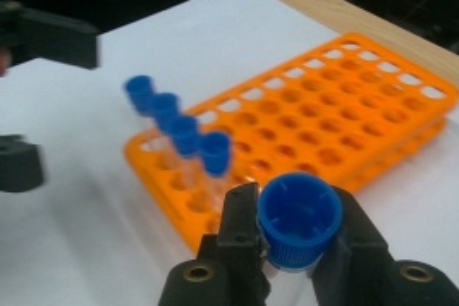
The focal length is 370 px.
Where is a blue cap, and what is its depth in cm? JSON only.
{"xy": [301, 208], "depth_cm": 8.8}
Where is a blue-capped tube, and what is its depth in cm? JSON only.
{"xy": [215, 148], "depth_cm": 17.1}
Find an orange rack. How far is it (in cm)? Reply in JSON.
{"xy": [344, 110], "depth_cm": 28.7}
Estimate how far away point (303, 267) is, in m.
0.09
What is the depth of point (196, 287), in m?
0.07
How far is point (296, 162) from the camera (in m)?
0.25
